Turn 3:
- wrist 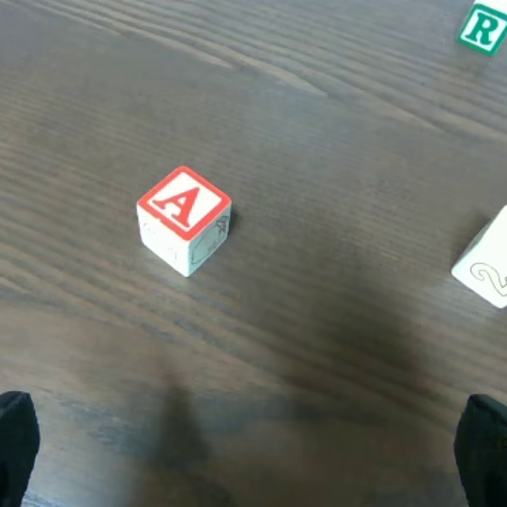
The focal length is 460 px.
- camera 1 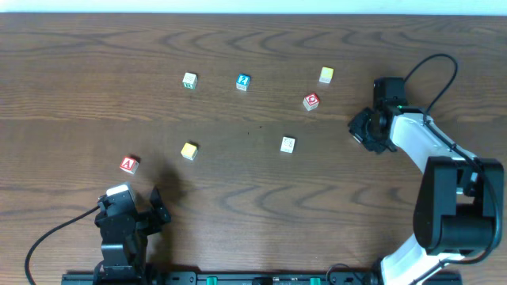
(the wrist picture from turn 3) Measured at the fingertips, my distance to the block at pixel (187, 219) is 11.0 cm.
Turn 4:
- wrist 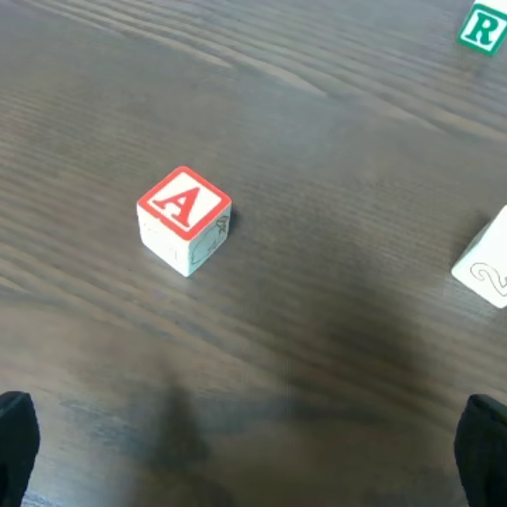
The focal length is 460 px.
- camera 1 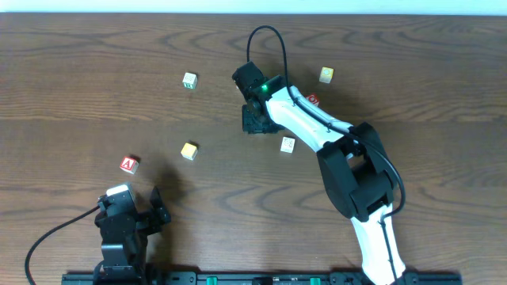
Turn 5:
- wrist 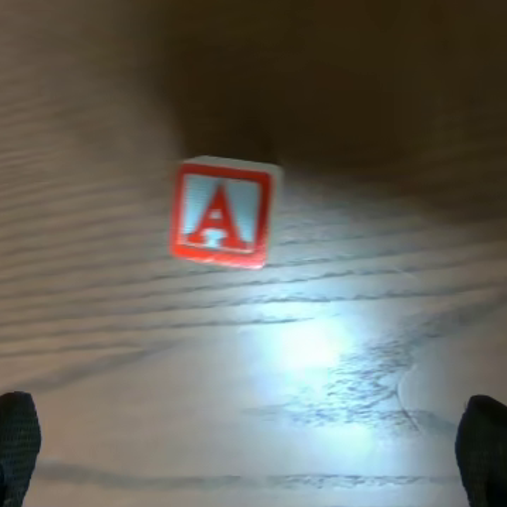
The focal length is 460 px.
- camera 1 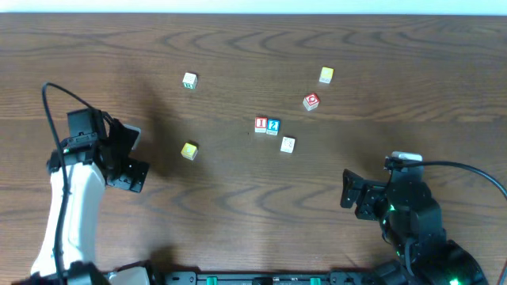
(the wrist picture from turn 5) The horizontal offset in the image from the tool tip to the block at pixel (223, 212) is 0.5 cm to the left.
